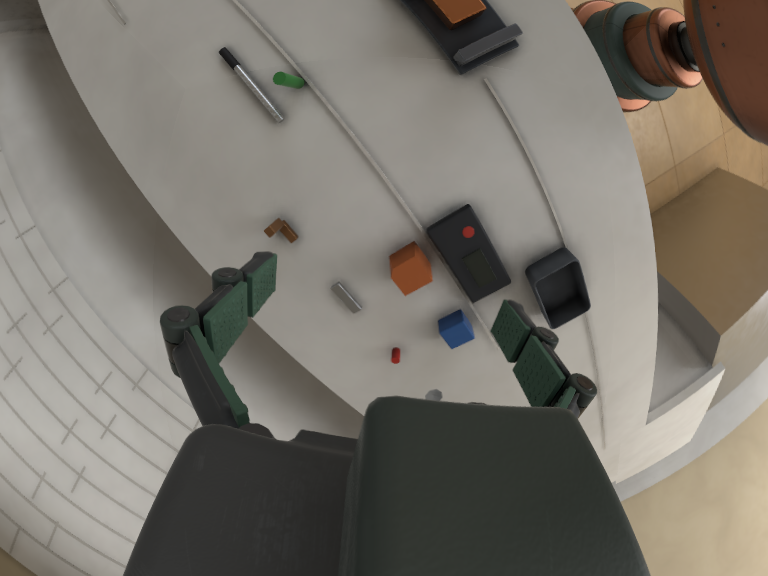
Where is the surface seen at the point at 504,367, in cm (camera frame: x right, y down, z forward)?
(23.8, 15.7, 53.4)

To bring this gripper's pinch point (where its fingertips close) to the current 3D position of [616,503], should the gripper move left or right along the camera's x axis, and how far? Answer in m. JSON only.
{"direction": "right", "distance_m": 0.023}

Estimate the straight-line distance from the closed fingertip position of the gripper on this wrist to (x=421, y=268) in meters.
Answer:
0.211

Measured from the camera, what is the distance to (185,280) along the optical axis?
3.025 ft

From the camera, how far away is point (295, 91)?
0.307m

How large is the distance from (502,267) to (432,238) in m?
0.113

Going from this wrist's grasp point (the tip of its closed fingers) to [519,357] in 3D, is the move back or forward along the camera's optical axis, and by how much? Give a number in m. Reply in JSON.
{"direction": "back", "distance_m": 0.030}

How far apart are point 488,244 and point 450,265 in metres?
0.061

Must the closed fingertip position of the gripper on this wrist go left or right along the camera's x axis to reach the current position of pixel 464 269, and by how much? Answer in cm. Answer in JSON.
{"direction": "right", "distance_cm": 11.0}

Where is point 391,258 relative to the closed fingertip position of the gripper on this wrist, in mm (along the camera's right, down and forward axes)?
(6, -45, 239)

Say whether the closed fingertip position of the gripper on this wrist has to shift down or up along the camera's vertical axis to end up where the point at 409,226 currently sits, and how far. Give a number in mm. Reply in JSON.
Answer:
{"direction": "up", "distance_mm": 89}

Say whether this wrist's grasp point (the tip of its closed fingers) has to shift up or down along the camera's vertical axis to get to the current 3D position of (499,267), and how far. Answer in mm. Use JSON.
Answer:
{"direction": "up", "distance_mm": 34}

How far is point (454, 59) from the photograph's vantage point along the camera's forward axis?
26.4 centimetres

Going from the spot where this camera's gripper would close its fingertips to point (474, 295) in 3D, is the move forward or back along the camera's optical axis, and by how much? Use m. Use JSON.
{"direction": "forward", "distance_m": 0.257}

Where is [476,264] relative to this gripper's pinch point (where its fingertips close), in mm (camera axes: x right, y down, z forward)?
(126, -37, 227)

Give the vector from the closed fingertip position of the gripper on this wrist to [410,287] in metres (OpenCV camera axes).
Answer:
(0.031, -0.005, 0.221)

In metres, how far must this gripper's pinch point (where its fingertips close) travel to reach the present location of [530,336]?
0.082

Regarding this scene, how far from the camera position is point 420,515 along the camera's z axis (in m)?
0.019

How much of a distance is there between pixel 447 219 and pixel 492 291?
0.134 meters

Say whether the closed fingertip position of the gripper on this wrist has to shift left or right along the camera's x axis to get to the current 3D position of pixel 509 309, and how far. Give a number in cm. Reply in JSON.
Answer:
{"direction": "right", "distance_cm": 7.0}
